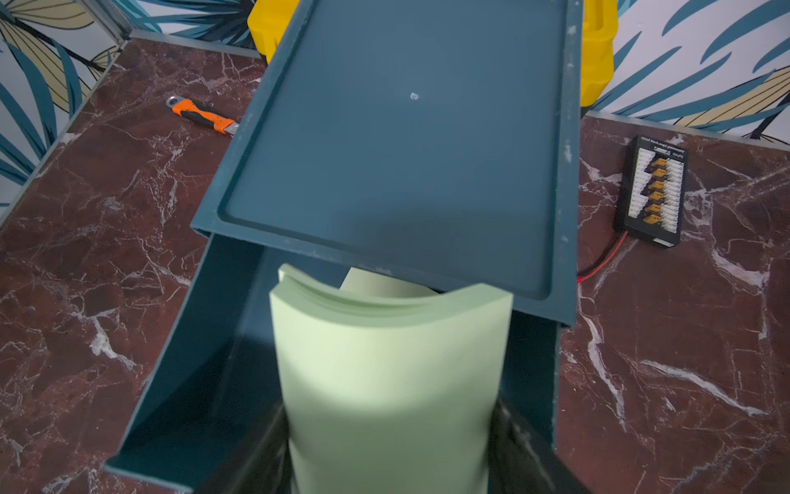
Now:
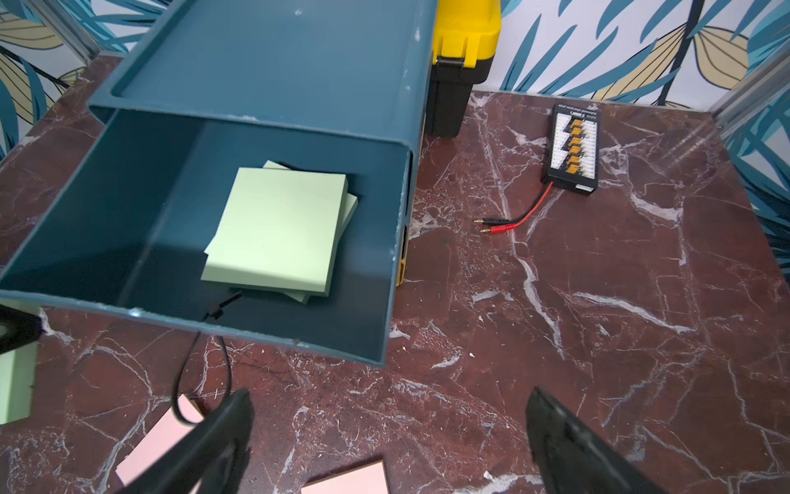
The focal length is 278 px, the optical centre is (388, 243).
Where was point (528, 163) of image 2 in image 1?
[600, 204]
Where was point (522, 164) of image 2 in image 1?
[593, 204]
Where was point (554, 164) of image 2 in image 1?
[632, 212]
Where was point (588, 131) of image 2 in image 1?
[672, 173]
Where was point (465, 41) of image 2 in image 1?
hidden
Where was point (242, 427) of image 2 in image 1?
on the gripper
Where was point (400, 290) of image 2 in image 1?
hidden
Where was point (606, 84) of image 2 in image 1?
[696, 111]
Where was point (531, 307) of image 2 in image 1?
[594, 372]
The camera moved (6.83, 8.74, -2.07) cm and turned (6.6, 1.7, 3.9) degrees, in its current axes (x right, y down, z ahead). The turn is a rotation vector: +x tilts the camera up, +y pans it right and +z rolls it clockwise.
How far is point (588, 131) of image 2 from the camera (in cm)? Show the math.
Same point in image 1: (672, 173)
Lens distortion: small, but non-square pixels can throw off triangulation
Depth ~ 41.6 cm
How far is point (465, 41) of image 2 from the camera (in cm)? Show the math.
Same point in image 1: hidden, so can't triangulate
Depth ~ 29.5 cm
